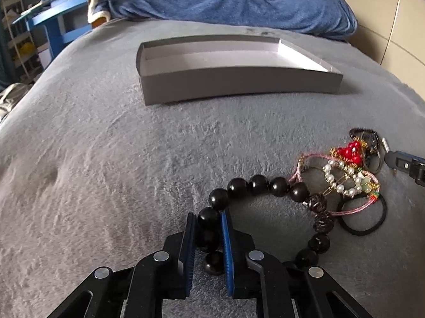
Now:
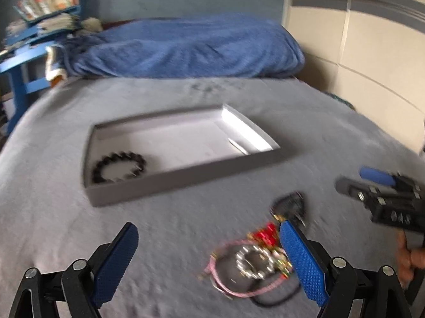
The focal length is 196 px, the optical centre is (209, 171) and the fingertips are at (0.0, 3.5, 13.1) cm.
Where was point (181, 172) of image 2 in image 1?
[249, 71]
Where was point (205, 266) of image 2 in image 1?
[291, 173]
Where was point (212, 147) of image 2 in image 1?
[275, 64]
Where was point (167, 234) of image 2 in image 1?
[240, 136]
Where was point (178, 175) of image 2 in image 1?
[246, 76]
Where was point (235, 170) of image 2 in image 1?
[303, 89]
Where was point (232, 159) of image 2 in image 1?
[299, 70]
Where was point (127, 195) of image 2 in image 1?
[188, 96]
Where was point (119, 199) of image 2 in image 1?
[179, 100]
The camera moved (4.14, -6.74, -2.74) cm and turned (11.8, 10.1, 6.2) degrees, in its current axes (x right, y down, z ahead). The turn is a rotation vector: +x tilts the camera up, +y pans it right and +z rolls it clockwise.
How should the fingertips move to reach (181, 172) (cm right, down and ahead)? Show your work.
In image 1: (249, 71)
Lens distortion: too large to triangulate
Depth by eye ≈ 24.4 cm
Right of the camera = (x - centre x) · depth / focal length = (181 - 209) · 24.4 / 196 = -3.5 cm
Down from the camera = (y - centre y) · depth / focal length = (172 - 171) · 24.4 / 196 = 0.1 cm
From the fingertips = (right, down, depth) - fingertips = (-3.5, 0.1, 24.4) - (0.0, 3.5, 13.1) = (-3.5, -3.4, 11.3) cm
Would closing now pinch that exact spot? no
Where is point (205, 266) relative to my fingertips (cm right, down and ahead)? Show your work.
In image 1: (291, 173)
Lens distortion: too large to triangulate
Depth by eye ≈ 18.0 cm
Right of the camera ≈ -0.4 cm
Down from the camera ≈ 9.5 cm
From the fingertips = (right, down, depth) - fingertips = (-0.4, 9.5, 18.0) - (0.0, 3.5, 13.1) = (-0.4, 6.0, 4.9) cm
Would closing now pinch that exact spot? no
